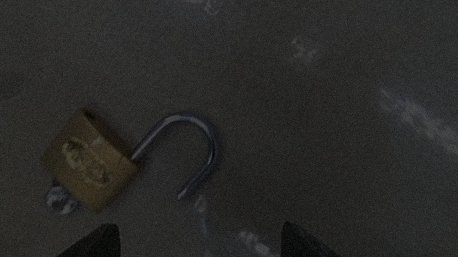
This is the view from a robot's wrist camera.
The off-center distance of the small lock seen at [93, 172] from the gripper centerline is 4.6 centimetres to the left.
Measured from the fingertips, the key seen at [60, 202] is 9.5 centimetres away.
